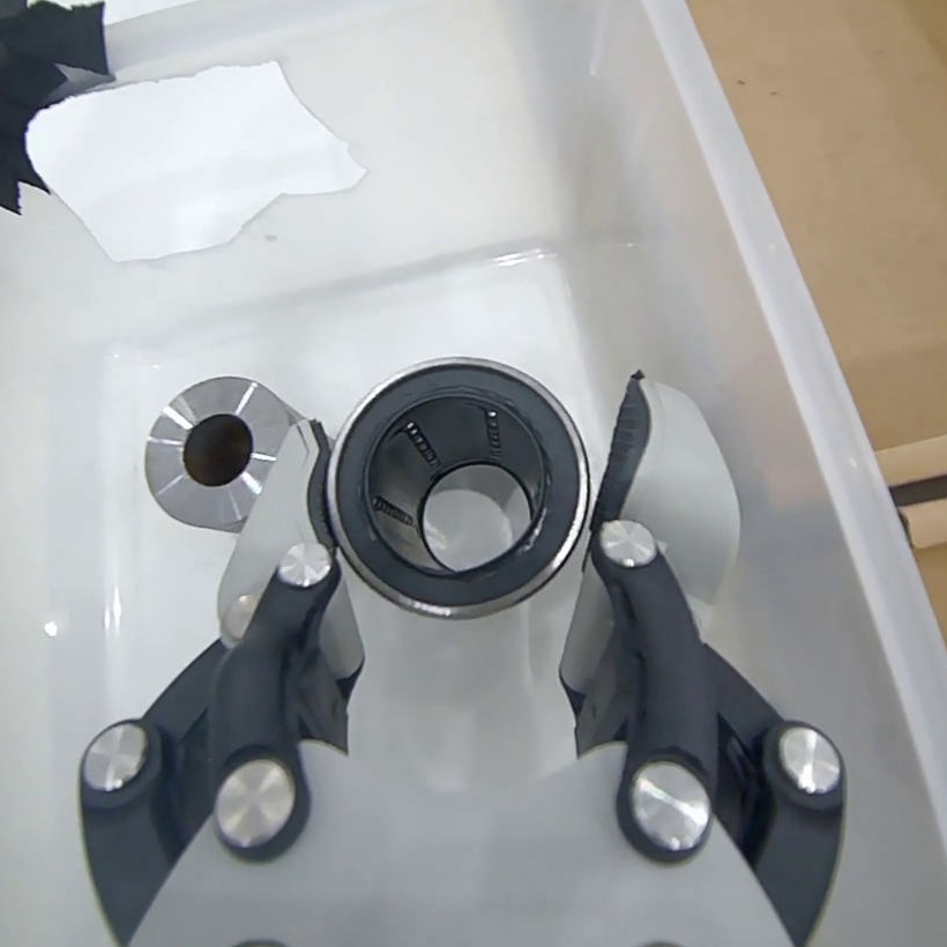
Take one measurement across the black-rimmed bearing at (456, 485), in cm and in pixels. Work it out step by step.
Physical size ≈ 4.9 cm
Endpoints: (401, 374), (515, 601)
Size in the image = sqrt((515 - 401)^2 + (601 - 374)^2) = 254 px
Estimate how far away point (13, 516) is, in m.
0.18
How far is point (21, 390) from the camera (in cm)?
19.6
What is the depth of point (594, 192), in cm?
15.6
